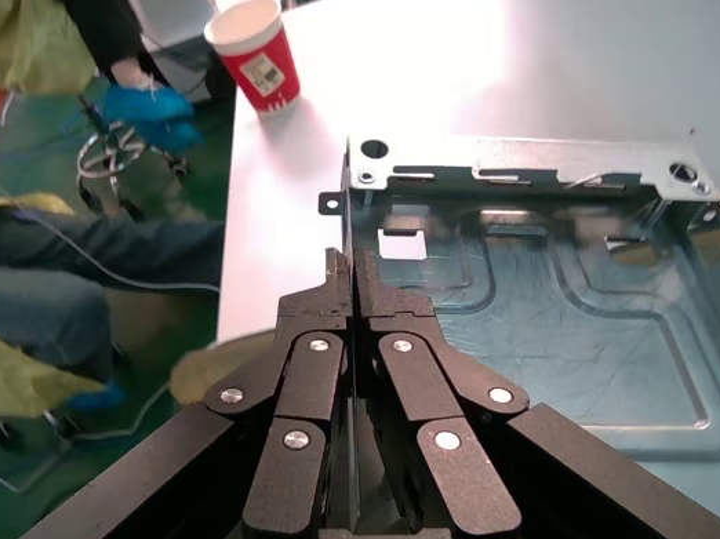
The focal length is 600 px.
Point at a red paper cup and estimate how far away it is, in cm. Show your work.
Position in the image: (243, 32)
Endpoints: (232, 6), (296, 99)
Apparent size = √((296 - 232)² + (99 - 6)²) = 113 px
Actual size ≈ 11.9 cm
Depth = focal length · actual size / apparent size = 600 · 11.9 / 113 = 63.2 cm
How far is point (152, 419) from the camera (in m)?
1.467
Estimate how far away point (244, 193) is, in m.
0.609
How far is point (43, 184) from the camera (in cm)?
236.8
